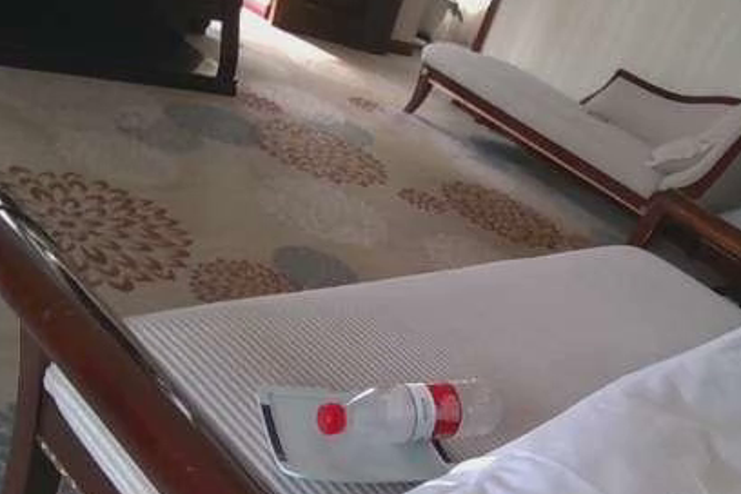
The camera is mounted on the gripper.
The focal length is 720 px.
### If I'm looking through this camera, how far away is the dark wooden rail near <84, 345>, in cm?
Approximately 51.0 centimetres.

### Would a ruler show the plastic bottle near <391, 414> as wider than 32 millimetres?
Yes.

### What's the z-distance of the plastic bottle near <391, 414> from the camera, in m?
Approximately 0.740 metres.

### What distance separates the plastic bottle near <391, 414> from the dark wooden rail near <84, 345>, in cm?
Approximately 31.0 centimetres.

